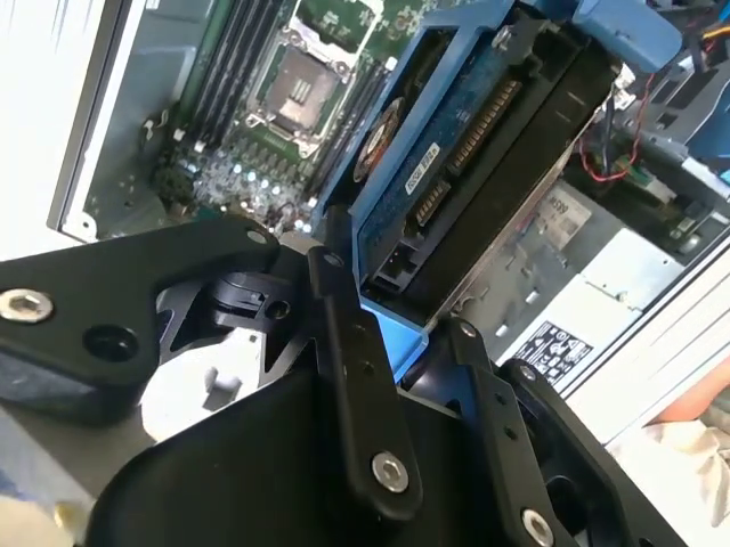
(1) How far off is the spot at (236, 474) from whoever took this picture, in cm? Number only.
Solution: 6.1
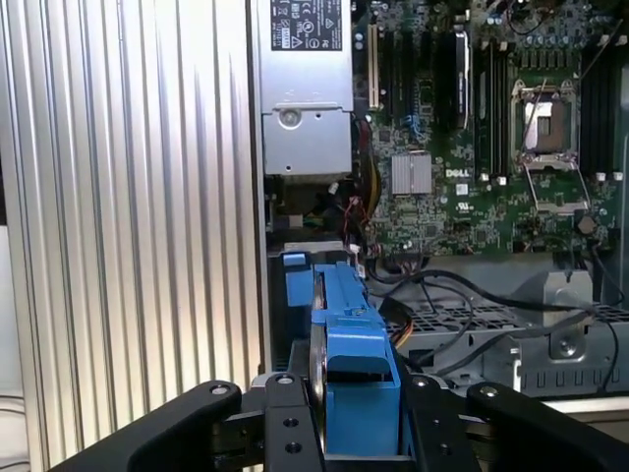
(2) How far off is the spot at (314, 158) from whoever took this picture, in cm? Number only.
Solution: 27.8
